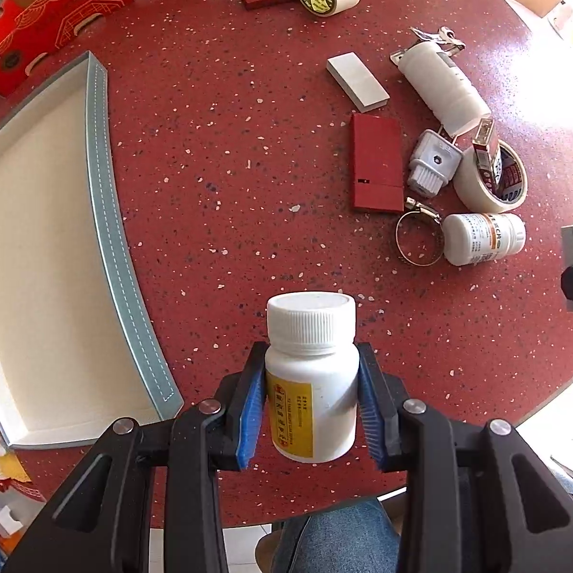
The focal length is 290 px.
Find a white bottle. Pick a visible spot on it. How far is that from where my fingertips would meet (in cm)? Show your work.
Where the fingertips would meet: pixel (310, 353), depth: about 13.1 cm
White bottle: pixel (311, 357), depth: about 9.5 cm
Ahead = object depth - fingertip depth = 9.5 - 13.1 = -3.6 cm
Right of the fingertips: about 0.1 cm
Down from the fingertips: about -0.8 cm
Total distance = sqrt(ahead^2 + right^2 + down^2) = sqrt((-3.6)^2 + 0.1^2 + (-0.8)^2) = 3.7 cm
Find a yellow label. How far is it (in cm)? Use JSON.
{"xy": [290, 398], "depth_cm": 9.5}
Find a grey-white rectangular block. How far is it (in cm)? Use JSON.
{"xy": [365, 79], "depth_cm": 15.3}
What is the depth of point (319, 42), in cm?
15.9
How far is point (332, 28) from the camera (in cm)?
15.9
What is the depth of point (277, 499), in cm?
17.9
